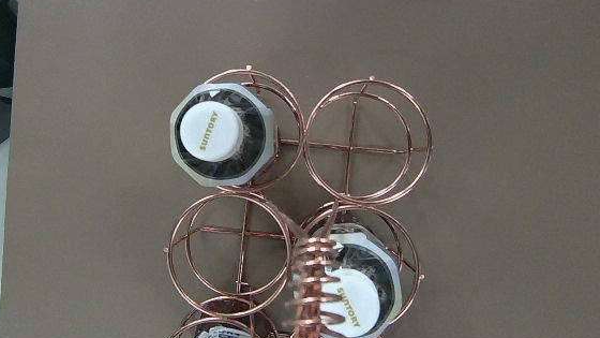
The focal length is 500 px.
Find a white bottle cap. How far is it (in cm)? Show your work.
Position in the image: (210, 130)
Edges: (180, 131), (242, 131)
Span in the image = 242 - 180 = 62 px
True span ~ 3.0 cm
Distance = focal length * true span / span in the image = 500 * 3.0 / 62 = 24.2 cm
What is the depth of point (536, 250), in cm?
43.8
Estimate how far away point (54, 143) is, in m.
0.471
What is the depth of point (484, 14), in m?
0.450
